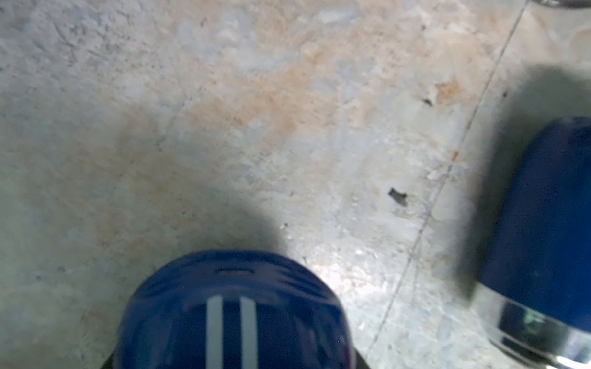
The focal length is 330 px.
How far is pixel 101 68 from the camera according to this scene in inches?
2.94

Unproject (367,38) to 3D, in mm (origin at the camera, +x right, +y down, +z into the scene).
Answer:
(19, -39, 97)

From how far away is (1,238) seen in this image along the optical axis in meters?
0.073

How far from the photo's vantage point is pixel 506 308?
106 millimetres

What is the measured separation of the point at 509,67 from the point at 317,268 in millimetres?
83

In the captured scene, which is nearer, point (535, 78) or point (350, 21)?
point (350, 21)

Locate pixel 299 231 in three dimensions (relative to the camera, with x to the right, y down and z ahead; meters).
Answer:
(0.000, 0.013, 0.101)

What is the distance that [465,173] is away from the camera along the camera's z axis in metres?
0.117

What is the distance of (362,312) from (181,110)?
0.270 ft

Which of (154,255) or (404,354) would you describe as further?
(404,354)

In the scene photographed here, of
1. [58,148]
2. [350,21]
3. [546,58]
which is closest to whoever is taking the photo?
[58,148]

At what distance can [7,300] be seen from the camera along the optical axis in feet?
0.249

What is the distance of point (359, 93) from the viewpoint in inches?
3.92

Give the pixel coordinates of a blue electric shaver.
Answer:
(227, 331)

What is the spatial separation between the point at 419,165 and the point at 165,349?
0.087 m

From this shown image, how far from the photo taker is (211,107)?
0.281 ft

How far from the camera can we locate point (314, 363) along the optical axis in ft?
0.219
